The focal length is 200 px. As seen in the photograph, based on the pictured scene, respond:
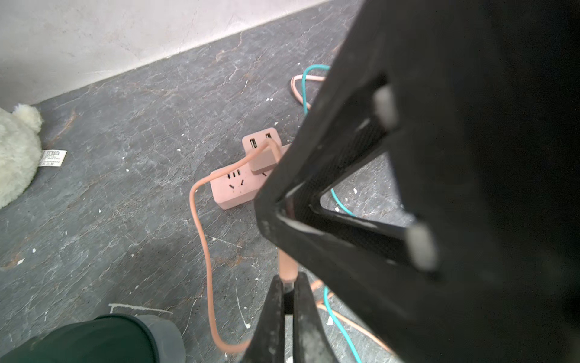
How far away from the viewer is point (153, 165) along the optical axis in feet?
0.966

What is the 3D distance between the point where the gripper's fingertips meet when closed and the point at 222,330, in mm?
161

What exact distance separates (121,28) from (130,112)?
6.31 inches

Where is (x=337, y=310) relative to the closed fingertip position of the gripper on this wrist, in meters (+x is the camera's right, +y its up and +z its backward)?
(0.051, -0.084, -0.117)

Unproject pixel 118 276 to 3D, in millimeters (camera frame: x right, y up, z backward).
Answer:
(-191, -108, -227)

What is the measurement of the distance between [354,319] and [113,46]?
56.7cm

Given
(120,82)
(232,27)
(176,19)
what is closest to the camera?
(120,82)

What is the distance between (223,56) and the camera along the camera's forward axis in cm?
41.7

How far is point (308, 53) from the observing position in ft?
1.383

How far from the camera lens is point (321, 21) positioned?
1.579 ft

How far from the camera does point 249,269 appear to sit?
0.230 m

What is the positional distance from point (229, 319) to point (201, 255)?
0.235 feet

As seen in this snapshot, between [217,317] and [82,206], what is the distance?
22.7 centimetres

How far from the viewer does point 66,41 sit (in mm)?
346

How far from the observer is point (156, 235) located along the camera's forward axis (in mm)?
249

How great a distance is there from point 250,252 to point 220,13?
474 mm

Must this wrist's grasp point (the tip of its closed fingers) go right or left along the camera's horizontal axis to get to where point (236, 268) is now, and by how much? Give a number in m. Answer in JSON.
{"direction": "left", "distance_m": 0.061}

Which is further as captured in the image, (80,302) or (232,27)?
(232,27)

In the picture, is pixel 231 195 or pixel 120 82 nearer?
pixel 231 195

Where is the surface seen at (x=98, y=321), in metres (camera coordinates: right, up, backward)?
(-0.134, -0.097, -0.142)

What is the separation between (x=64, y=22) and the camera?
0.331 m

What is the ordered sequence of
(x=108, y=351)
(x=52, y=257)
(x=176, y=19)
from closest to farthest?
(x=108, y=351)
(x=52, y=257)
(x=176, y=19)

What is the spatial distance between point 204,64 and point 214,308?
39.8 centimetres

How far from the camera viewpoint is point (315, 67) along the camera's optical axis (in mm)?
400

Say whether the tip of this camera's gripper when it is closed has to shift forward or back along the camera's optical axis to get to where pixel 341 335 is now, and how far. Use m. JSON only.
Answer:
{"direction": "forward", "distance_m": 0.108}

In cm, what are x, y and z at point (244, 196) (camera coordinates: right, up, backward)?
(-5.5, -2.6, -24.8)
